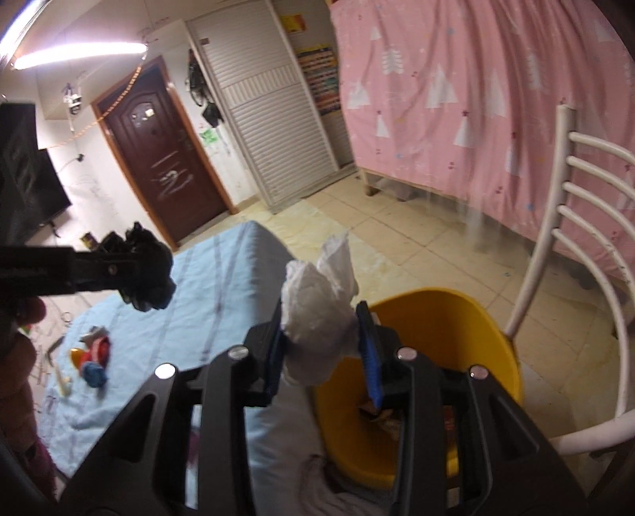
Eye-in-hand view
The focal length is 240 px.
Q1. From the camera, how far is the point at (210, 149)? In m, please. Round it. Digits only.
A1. 2.2

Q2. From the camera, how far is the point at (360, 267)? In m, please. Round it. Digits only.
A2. 1.3

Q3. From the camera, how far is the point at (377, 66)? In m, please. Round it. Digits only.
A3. 1.1

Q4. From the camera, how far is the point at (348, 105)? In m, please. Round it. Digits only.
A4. 1.4

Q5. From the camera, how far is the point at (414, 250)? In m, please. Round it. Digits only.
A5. 1.2

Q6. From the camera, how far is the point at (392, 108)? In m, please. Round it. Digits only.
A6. 1.2

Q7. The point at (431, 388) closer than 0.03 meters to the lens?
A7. no

